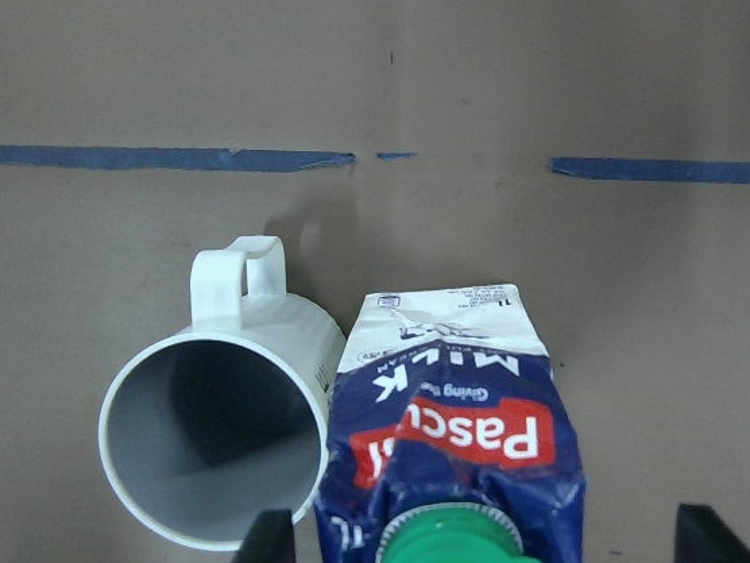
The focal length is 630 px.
Prompt: How much do the fingers need to go left or right to get in line with the green cap? Use a full sentence.
Response: For the fingers to line up with the green cap, the hand should shift 0.008 m to the left.

Prompt: For this image, determine the depth of the green cap. Use a full sentence.
Response: From the lens, the green cap is about 0.124 m away.

